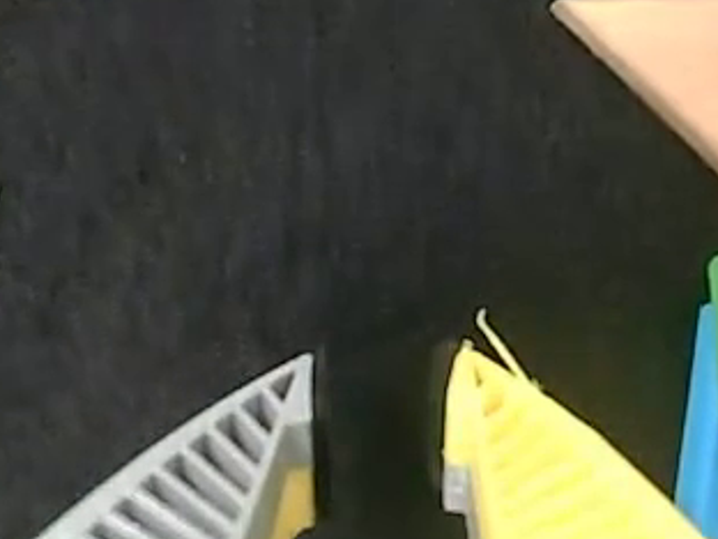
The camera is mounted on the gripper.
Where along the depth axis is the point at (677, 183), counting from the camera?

Around 5.2 in

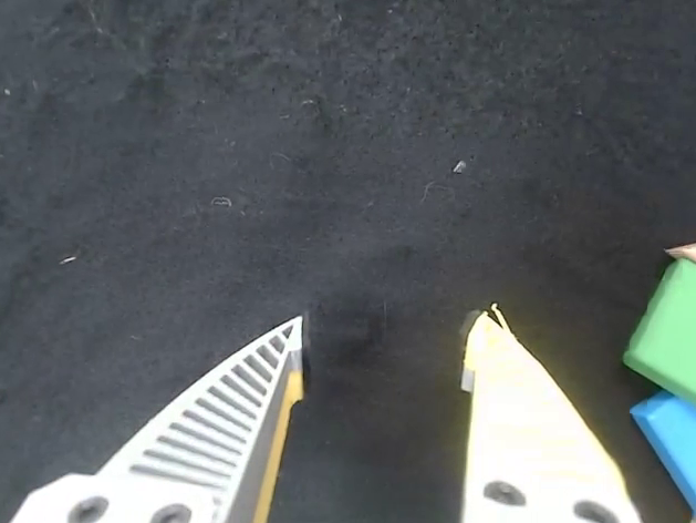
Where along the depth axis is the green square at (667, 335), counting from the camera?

Around 5.6 in

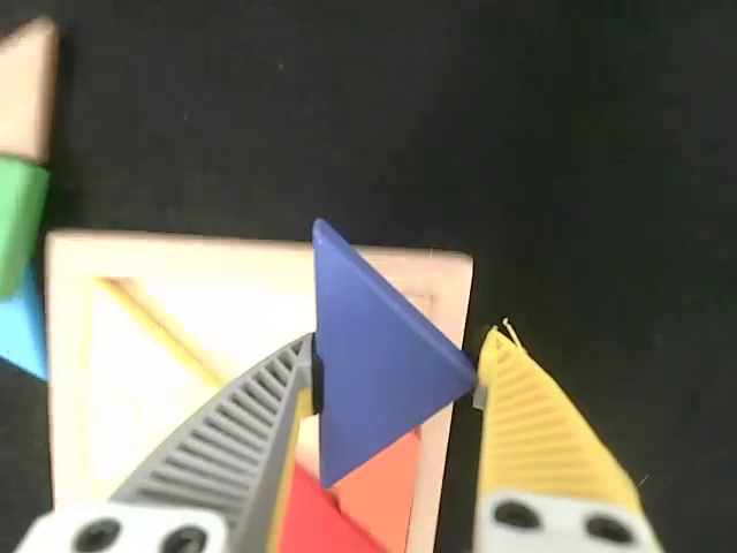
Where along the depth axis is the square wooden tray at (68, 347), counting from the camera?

Around 5.9 in

